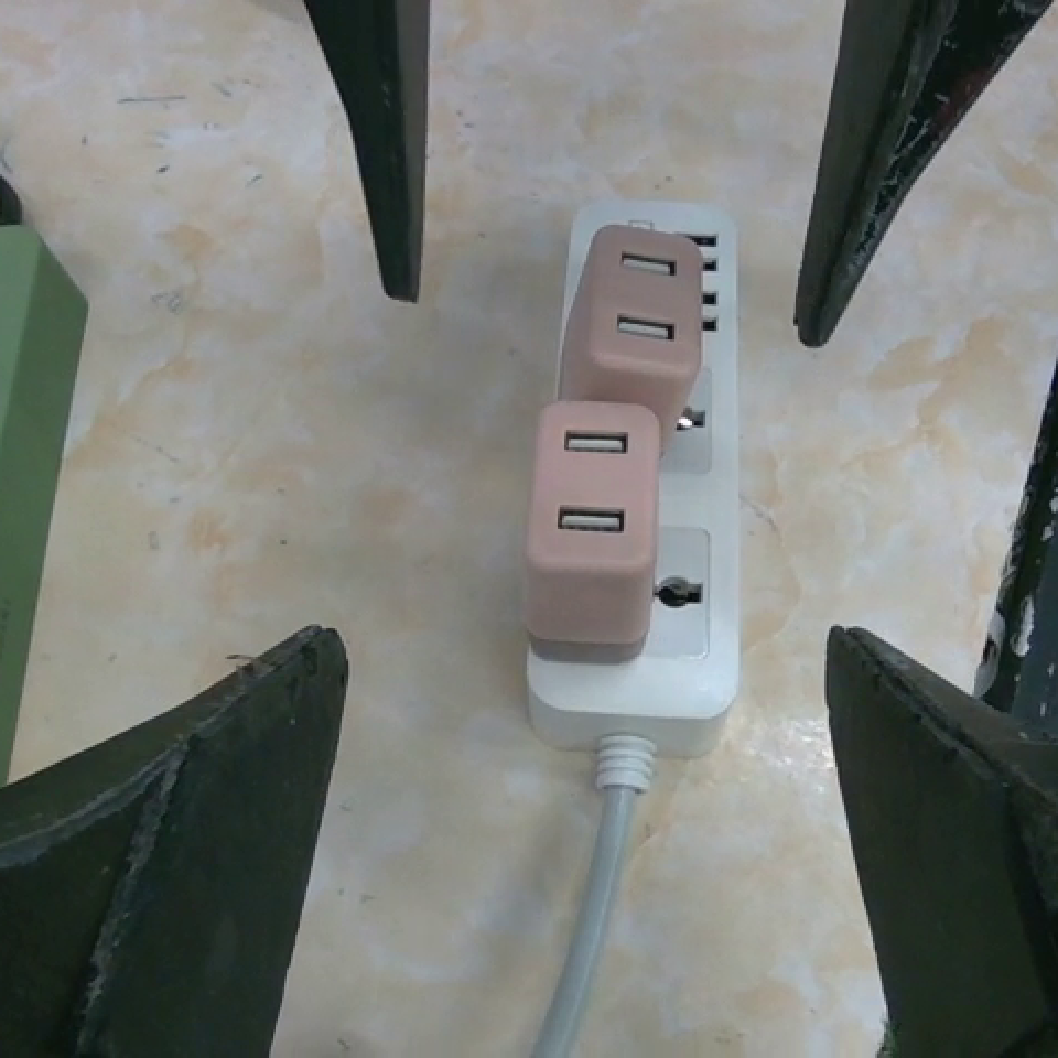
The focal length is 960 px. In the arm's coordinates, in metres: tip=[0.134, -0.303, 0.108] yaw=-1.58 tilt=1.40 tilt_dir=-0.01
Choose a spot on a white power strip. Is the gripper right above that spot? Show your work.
White power strip: at (660, 699)
Where the gripper would land: (593, 793)
Gap right in the image ≈ 0.016 m
Gap up in the image ≈ 0.016 m
Image right, in the arm's axes = (cos(yaw), sin(yaw)) = (cos(-1.58), sin(-1.58)) = (-0.009, -1.000)
Image up, in the arm's axes = (-sin(yaw), cos(yaw)) = (1.000, -0.009)
Move = gap right × image right + gap up × image up = 0.016 × (-0.009, -1.000) + 0.016 × (1.000, -0.009) = (0.016, -0.016) m
New position = tip + move = (0.134, -0.303) + (0.016, -0.016) = (0.150, -0.319) m
Distance to move = √(0.016² + (-0.016)²) = 0.023 m
Lined up (within 0.02 m)? 0.023 ≥ 0.02, so no
